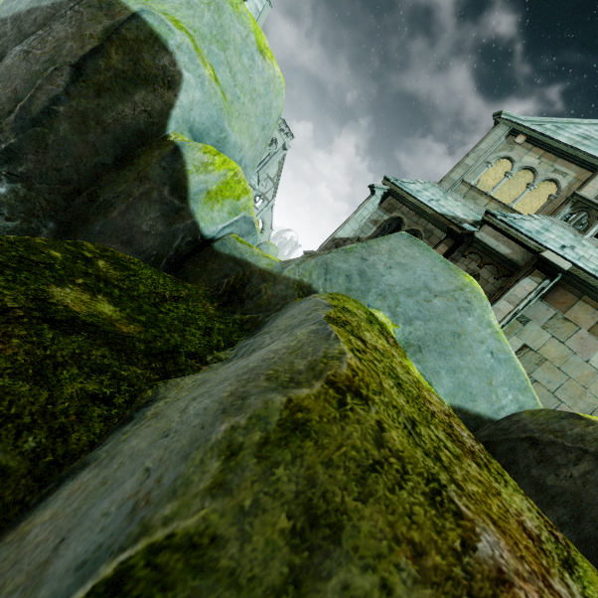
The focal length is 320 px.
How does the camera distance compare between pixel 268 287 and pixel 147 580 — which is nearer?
pixel 147 580

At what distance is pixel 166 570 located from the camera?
407 millimetres

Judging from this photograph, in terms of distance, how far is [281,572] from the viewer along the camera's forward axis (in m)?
0.44

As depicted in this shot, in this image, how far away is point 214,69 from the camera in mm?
2926

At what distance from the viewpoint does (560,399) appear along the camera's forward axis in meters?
8.67

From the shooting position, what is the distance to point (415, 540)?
1.70 feet

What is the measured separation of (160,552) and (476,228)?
14503mm

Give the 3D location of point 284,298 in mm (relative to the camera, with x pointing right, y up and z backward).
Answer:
(-114, 6, -2464)

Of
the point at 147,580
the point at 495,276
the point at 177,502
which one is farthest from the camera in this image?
the point at 495,276

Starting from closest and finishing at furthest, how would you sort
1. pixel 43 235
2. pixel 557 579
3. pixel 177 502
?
1. pixel 177 502
2. pixel 557 579
3. pixel 43 235

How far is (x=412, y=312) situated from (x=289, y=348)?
1.70 m

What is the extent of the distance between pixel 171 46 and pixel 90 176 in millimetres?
1232

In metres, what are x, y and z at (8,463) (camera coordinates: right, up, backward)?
(-0.65, -0.37, -0.71)

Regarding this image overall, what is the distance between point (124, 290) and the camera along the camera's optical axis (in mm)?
1631

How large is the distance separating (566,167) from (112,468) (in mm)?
17510

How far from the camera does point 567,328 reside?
8.97 meters

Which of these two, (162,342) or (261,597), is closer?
(261,597)

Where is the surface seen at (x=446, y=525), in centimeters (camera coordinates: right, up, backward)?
(25, -38, -55)

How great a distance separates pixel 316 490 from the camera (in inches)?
20.6

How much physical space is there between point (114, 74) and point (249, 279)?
181 centimetres

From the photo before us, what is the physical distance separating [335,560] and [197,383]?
784 millimetres

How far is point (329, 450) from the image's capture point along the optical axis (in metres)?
0.58

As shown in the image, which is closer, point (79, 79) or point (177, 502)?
point (177, 502)
